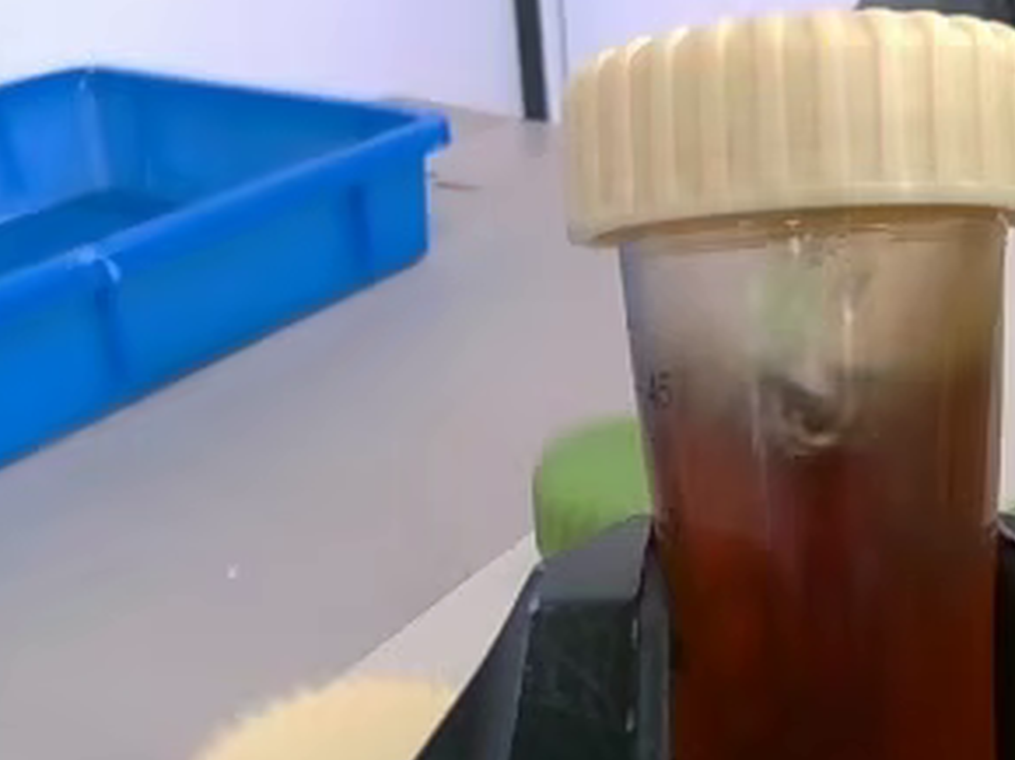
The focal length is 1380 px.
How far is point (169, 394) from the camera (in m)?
0.466
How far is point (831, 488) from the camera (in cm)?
8.4
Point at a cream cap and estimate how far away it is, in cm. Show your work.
Location: (838, 106)
Edge pixels: (803, 16), (814, 209)
Apparent size = sqrt((814 - 803)**2 + (209 - 16)**2) = 193 px
Actual size ~ 1.1 cm
Depth = focal length * actual size / apparent size = 1380 * 1.1 / 193 = 7.9 cm
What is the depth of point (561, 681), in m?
0.075
